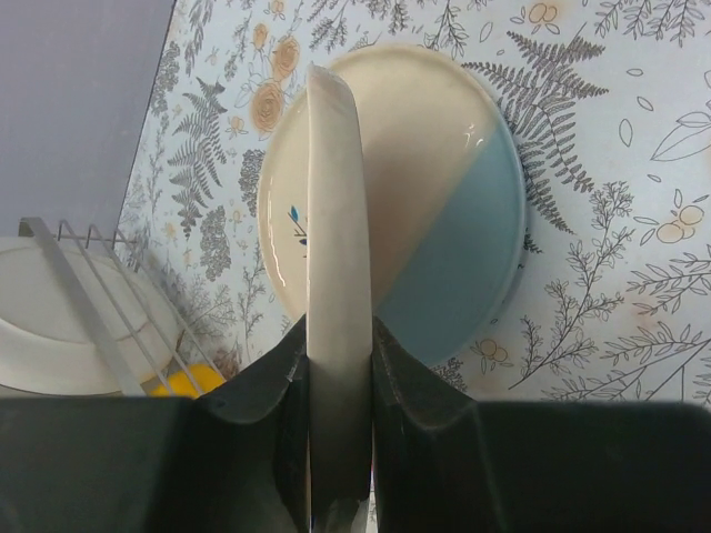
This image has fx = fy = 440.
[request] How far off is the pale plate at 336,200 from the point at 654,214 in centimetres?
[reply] approx 16.1 cm
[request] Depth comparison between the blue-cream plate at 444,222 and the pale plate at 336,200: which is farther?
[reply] The blue-cream plate lies farther out.
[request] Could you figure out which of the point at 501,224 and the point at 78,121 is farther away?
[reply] The point at 78,121 is the farther one.
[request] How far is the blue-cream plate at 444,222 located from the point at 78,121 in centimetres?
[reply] Straight line: 43.5 cm.
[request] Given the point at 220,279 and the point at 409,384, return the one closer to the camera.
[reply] Pretty sure it's the point at 409,384.
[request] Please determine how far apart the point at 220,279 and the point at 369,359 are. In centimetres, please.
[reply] It's about 33.7 cm.
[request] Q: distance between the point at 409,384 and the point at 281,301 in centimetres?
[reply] Looks like 27.8 cm.
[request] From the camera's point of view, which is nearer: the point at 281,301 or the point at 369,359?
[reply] The closer one is the point at 369,359.
